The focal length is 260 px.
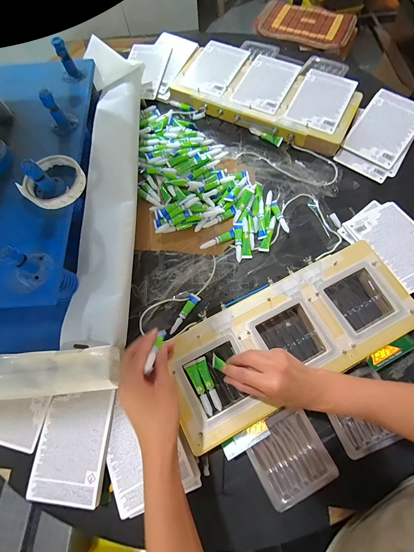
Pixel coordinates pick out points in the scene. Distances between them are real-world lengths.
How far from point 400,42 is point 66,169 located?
1631 millimetres

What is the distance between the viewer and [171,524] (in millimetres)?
258

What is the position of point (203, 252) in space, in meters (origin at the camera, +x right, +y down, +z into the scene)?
(-0.007, -0.046, 0.506)

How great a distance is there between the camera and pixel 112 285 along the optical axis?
1.360 ft

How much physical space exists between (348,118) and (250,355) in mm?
556

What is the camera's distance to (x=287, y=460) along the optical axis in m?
0.378

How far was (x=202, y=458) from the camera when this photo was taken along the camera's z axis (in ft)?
1.309

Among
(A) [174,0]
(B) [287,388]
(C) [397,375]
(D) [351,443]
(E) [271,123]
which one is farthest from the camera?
(A) [174,0]

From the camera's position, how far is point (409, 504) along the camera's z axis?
322 mm

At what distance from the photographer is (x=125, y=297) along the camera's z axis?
1.413 feet

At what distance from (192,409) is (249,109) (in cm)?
62.7

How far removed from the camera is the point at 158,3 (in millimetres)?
1722

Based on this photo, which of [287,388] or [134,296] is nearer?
[287,388]

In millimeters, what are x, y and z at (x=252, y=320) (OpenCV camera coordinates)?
(77, 75, 429)

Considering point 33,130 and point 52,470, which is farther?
point 33,130

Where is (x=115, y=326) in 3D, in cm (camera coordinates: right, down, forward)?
(-14.3, 8.0, 40.0)

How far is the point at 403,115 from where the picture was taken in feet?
1.847

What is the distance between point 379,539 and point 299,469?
0.106 metres

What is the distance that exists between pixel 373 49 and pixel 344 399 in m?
2.496

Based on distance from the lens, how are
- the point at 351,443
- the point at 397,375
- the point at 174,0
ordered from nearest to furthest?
1. the point at 351,443
2. the point at 397,375
3. the point at 174,0

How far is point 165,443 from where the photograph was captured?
283mm

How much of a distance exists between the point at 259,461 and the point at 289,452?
47 millimetres

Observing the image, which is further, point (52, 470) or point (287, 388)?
point (52, 470)
